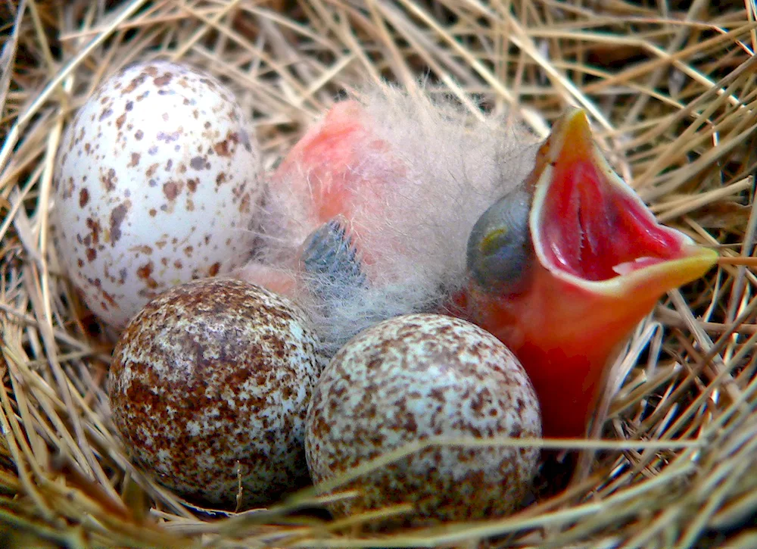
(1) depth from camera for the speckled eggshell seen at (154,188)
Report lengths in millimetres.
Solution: 69 mm
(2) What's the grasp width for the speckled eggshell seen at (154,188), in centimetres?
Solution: 1.5 cm
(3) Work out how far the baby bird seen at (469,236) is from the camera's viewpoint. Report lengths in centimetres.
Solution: 6.6 cm
